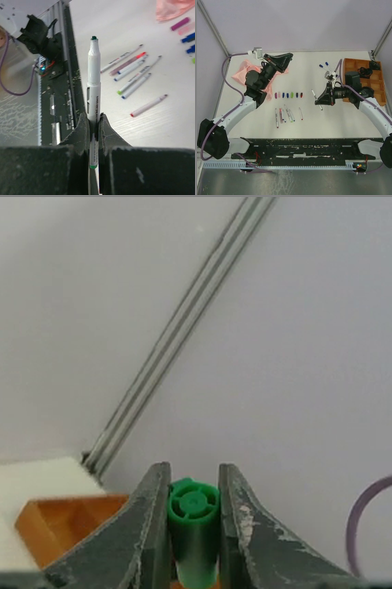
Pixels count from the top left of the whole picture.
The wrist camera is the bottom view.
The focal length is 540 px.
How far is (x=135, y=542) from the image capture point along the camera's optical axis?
0.09 m

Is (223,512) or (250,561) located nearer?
(250,561)

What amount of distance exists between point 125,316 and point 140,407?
19.5cm

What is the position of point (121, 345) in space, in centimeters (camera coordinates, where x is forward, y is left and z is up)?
(85.6, 11.9, 7.5)

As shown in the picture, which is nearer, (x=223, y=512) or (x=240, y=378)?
(x=223, y=512)

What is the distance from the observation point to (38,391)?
0.78 metres

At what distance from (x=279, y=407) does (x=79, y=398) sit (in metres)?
0.32

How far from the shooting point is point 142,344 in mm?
898

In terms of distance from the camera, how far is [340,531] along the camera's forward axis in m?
0.78

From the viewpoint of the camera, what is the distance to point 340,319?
78.5cm

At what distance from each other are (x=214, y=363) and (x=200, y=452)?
0.494 feet

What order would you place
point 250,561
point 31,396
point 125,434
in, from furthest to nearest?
point 125,434, point 31,396, point 250,561

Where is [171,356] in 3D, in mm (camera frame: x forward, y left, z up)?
(921, 41, 62)

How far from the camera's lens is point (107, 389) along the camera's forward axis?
0.91m

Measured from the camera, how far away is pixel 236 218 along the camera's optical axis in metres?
0.86

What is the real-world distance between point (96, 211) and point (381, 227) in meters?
0.40

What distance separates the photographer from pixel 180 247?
2.652ft

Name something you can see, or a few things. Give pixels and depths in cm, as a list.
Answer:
- small green cap [194,540]: 12.4 cm
